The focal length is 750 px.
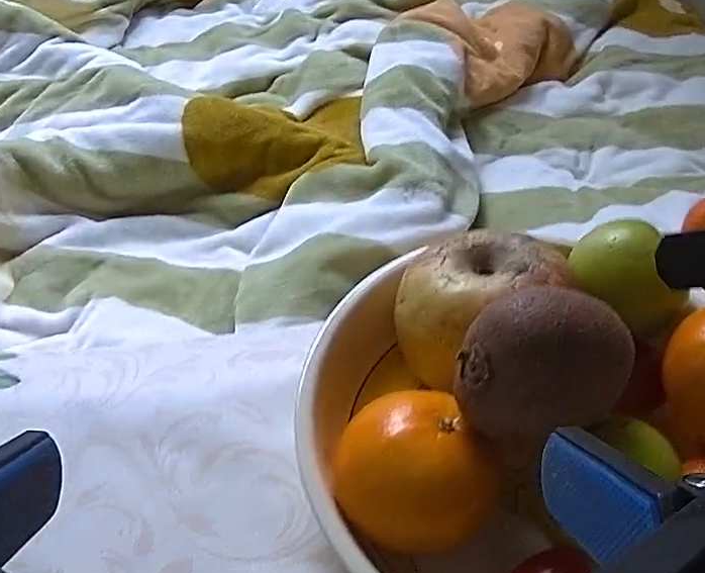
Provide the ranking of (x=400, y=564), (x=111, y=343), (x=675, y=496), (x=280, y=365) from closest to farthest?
(x=675, y=496) → (x=400, y=564) → (x=280, y=365) → (x=111, y=343)

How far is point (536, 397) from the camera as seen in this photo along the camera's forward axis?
0.727 ft

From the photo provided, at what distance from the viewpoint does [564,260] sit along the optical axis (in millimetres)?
280

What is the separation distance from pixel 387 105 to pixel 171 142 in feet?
0.668

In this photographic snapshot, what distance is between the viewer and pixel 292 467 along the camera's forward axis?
0.282m

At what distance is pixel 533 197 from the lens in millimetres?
711

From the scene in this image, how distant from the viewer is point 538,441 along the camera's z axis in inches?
8.97

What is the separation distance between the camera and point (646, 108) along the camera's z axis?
820mm

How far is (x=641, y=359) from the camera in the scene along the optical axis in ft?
0.928

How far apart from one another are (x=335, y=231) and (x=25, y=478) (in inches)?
17.17

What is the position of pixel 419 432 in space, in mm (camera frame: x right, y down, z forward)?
(21, 46, 234)

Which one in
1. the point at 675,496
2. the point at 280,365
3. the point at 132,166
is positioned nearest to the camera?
the point at 675,496

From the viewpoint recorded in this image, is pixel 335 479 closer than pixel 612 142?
Yes

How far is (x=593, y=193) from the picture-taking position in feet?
2.314

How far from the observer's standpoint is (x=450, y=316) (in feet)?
0.864

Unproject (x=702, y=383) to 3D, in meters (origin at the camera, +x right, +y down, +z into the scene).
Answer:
(0.127, 0.035, 0.250)

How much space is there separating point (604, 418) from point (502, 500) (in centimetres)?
4.3

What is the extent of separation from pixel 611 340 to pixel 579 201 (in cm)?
50.4

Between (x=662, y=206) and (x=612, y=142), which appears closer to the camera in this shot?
(x=662, y=206)

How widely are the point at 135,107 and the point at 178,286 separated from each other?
203 millimetres

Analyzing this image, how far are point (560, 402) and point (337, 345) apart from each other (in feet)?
0.311

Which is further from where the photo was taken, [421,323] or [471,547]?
[421,323]

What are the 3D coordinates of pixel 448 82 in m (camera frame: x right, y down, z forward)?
(0.100, -0.208, 0.748)
